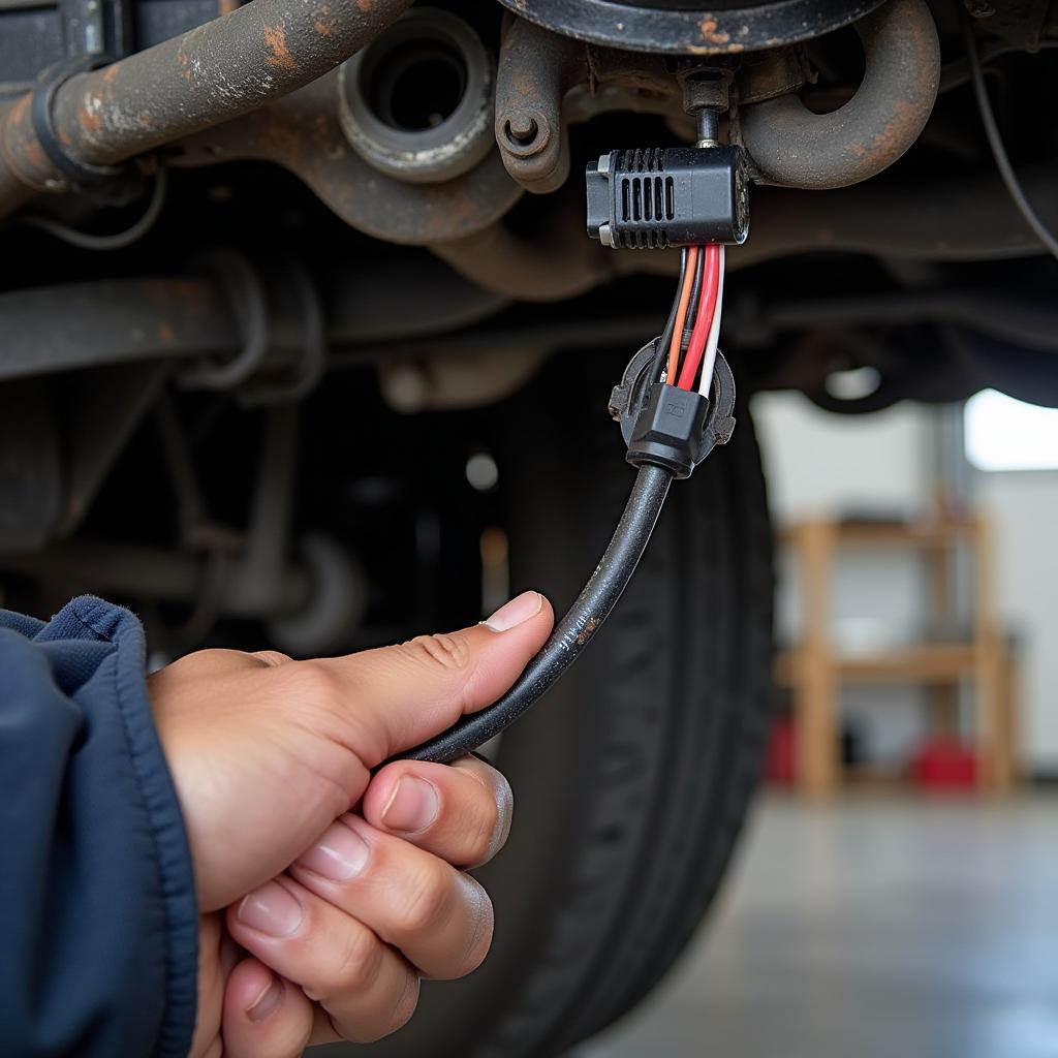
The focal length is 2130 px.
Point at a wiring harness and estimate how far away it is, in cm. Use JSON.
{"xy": [660, 450], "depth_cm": 49.2}
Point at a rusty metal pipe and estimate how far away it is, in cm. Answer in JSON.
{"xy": [536, 102], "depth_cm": 51.7}
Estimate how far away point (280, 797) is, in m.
0.465
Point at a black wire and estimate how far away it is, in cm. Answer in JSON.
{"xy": [565, 628], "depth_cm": 49.2}
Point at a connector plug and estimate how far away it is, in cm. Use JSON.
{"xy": [670, 198], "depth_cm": 49.8}
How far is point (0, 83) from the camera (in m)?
0.602
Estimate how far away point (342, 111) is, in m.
0.573
